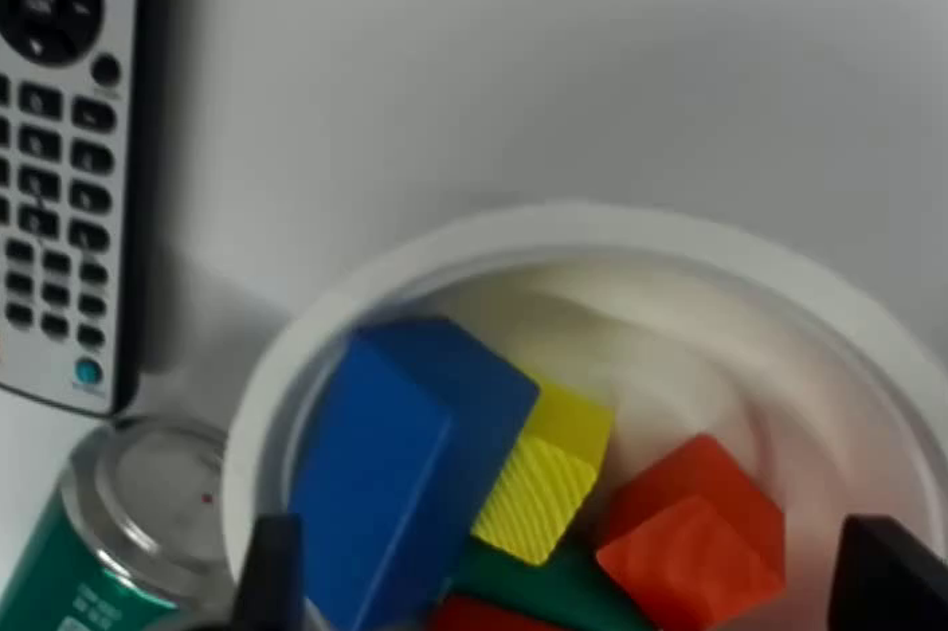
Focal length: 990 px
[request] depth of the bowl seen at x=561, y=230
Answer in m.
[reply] It's 0.177 meters away.
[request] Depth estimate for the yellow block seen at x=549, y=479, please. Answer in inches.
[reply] 8.1 inches from the camera.
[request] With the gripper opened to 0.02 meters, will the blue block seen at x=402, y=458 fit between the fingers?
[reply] no
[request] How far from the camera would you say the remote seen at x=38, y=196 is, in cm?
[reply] I'd say 23.1 centimeters.
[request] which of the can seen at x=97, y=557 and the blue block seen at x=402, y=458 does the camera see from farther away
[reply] I'd go with the can.
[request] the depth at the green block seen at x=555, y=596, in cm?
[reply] 21.7 centimeters or so.
